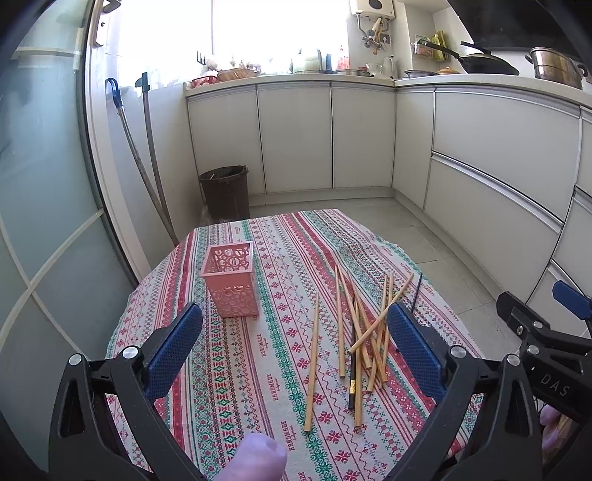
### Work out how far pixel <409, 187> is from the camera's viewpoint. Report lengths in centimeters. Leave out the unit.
117.0

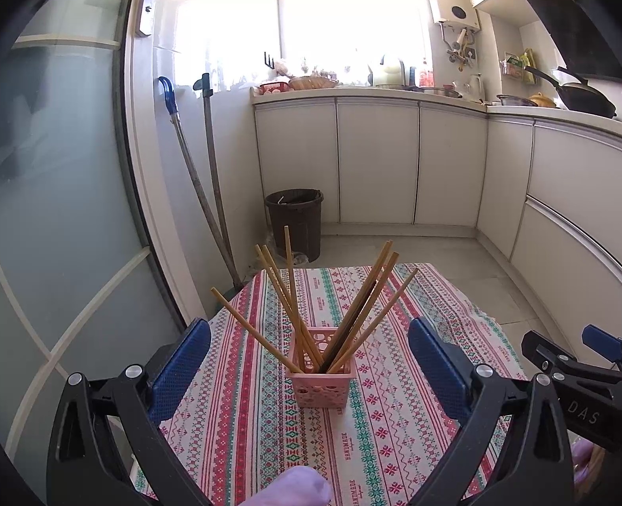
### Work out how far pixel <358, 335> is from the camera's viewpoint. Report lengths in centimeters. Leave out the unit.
40.4

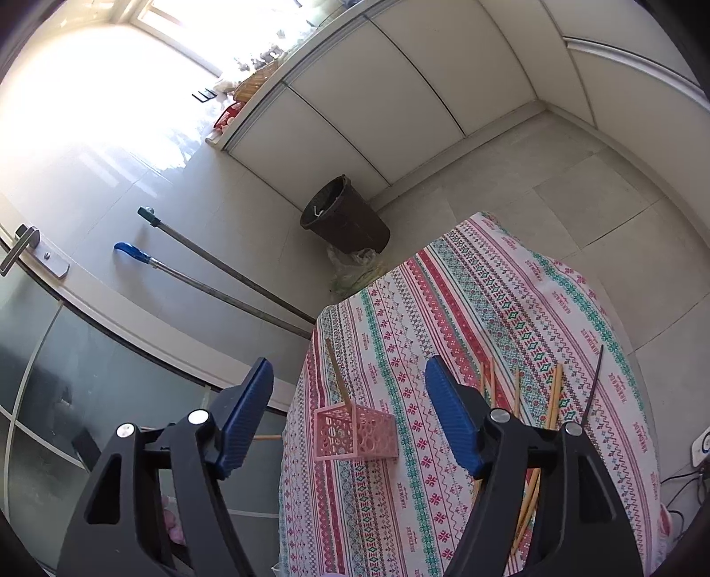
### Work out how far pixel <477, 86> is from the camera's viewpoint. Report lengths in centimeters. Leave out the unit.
74.4

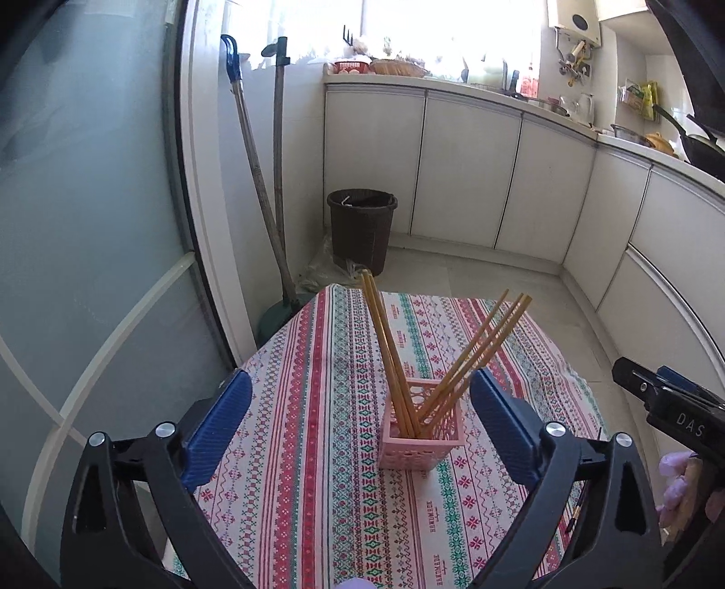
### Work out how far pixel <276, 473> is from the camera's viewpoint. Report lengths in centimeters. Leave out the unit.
27.3

